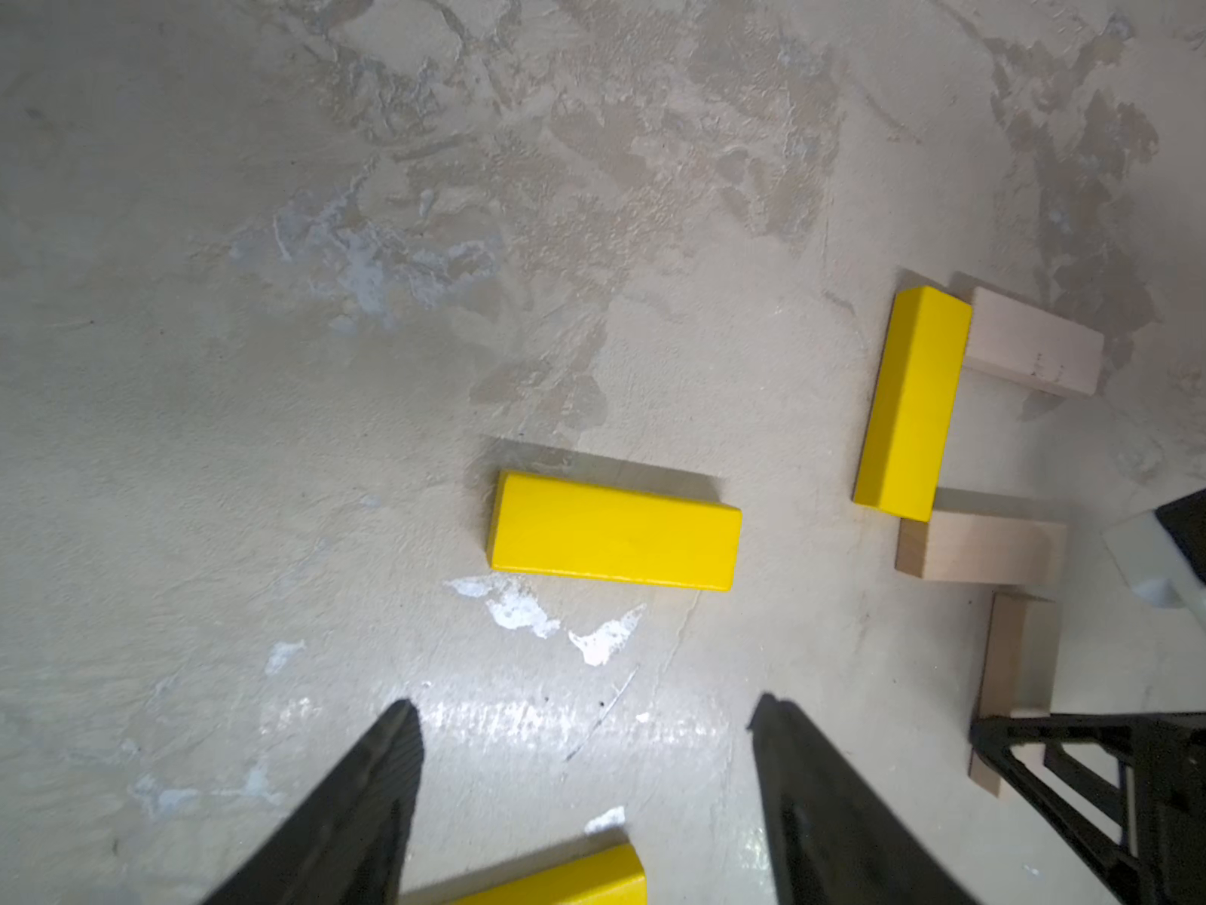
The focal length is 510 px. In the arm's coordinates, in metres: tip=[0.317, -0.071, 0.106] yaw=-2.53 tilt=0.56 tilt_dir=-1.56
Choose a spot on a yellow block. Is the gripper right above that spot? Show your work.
Yellow block: at (570, 529)
Spot straight below the gripper: (519, 587)
Offset right in the image ≈ 0.015 m
Offset up in the image ≈ 0.021 m
Image right, in the arm's axes = (cos(yaw), sin(yaw)) = (cos(-2.53), sin(-2.53)) = (-0.819, -0.574)
Image up, in the arm's axes = (-sin(yaw), cos(yaw)) = (0.574, -0.819)
Move = offset right * image right + offset up * image up = 0.015 * (-0.819, -0.574) + 0.021 * (0.574, -0.819) = (0.000, -0.026) m
Target = tip + move = (0.317, -0.071) + (0.000, -0.026) = (0.317, -0.097) m
Length of the move = sqrt(0.000^2 + (-0.026)^2) = 0.026 m
Lined up (within 0.02 m)? 0.026 >= 0.02, so no
